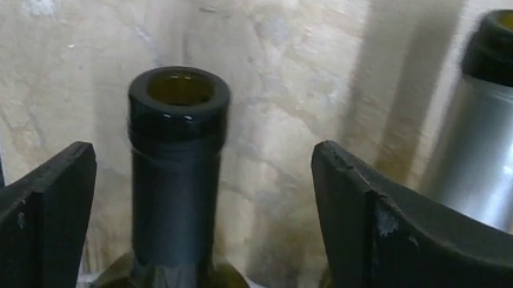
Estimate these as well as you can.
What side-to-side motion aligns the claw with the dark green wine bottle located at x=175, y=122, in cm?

left 0.7

